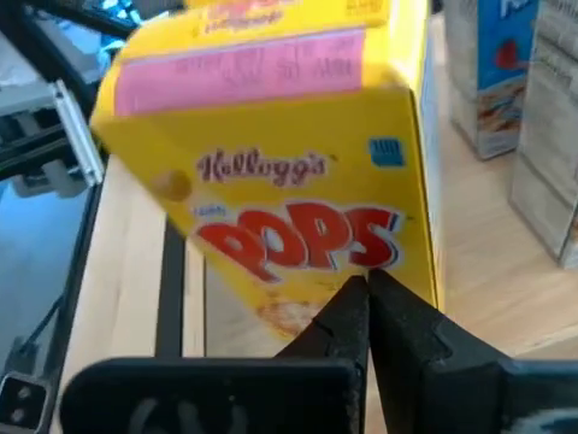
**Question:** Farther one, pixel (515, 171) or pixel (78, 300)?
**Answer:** Pixel (78, 300)

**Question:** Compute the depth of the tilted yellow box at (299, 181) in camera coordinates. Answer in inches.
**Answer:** 3.4 inches

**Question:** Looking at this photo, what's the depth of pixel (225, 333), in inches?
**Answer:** 7.3 inches

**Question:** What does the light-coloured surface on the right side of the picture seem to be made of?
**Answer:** Wood, or something wood-look

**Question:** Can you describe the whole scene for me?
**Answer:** A yellow Kellogg's Pops cereal box is tilted just above a black gripper at the bottom of the view. Other boxes, including a blue one, stand on a pale wood-look surface to the right. On the left there are dark bars and some blurry equipment.

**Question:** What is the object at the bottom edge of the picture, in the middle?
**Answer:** It is the black gripper of the robot or hand-held tool carrying the camera.

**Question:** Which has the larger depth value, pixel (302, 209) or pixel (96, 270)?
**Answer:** Pixel (96, 270)

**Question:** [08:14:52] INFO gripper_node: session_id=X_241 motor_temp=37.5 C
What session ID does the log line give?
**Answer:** X_241

